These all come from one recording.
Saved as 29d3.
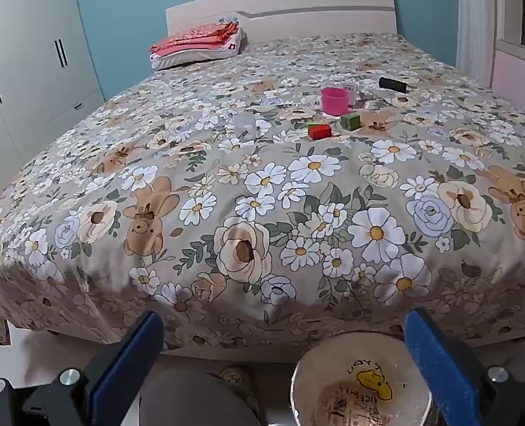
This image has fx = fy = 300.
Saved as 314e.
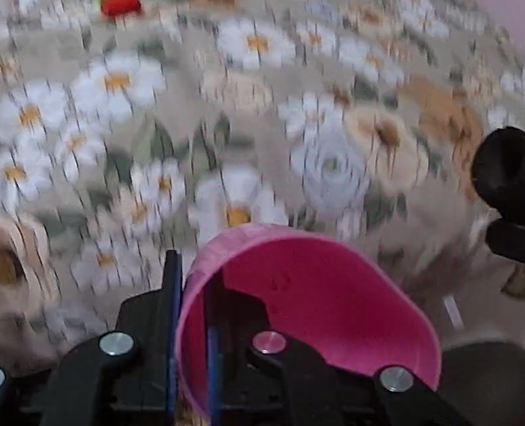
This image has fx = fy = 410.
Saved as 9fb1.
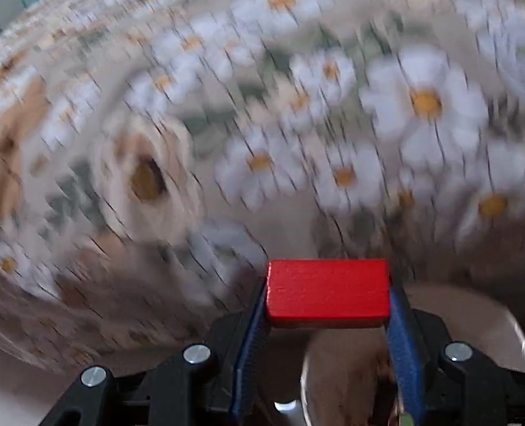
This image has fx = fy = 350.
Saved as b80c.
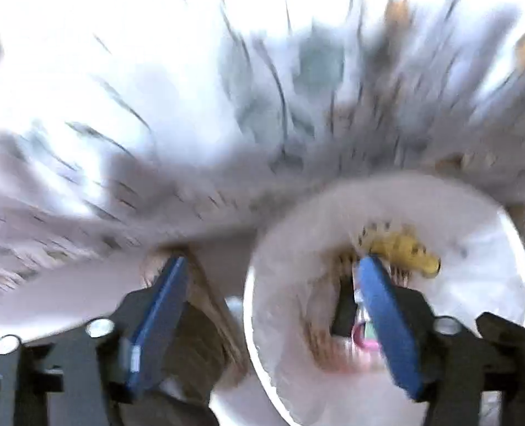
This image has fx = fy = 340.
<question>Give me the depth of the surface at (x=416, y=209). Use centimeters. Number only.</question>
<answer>31.2</answer>
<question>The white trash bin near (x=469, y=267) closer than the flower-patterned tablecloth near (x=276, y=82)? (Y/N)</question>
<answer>N.</answer>
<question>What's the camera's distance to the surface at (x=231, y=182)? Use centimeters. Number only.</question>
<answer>14.1</answer>
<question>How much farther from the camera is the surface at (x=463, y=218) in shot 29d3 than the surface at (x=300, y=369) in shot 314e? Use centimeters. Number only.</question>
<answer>25.9</answer>
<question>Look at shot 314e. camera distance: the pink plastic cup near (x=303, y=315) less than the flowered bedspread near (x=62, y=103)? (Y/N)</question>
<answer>Y.</answer>
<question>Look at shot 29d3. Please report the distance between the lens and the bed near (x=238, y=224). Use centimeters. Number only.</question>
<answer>41.1</answer>
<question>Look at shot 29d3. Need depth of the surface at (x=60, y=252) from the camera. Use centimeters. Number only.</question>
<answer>43.5</answer>
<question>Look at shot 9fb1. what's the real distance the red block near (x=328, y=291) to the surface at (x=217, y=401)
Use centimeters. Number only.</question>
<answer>5.1</answer>
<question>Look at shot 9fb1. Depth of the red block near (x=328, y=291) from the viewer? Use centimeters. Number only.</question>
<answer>10.6</answer>
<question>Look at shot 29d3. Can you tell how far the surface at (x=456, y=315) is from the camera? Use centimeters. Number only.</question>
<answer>36.5</answer>
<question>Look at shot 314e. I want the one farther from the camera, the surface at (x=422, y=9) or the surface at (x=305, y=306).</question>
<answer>surface at (x=422, y=9)</answer>
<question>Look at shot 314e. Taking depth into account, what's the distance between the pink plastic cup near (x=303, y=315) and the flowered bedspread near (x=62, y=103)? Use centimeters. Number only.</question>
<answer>26.6</answer>
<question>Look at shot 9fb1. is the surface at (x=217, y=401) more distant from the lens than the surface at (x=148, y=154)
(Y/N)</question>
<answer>N.</answer>
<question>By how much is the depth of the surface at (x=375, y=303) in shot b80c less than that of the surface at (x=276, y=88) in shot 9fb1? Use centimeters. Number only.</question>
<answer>9.6</answer>
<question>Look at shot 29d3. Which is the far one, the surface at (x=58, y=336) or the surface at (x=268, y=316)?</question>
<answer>surface at (x=58, y=336)</answer>
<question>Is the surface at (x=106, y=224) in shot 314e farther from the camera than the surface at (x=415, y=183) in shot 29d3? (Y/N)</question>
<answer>N.</answer>
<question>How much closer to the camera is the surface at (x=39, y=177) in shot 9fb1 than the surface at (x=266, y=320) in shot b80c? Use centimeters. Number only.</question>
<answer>4.8</answer>
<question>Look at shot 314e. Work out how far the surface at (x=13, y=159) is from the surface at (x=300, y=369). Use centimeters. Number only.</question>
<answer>27.4</answer>
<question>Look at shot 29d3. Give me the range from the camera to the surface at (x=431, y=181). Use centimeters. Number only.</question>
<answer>38.7</answer>
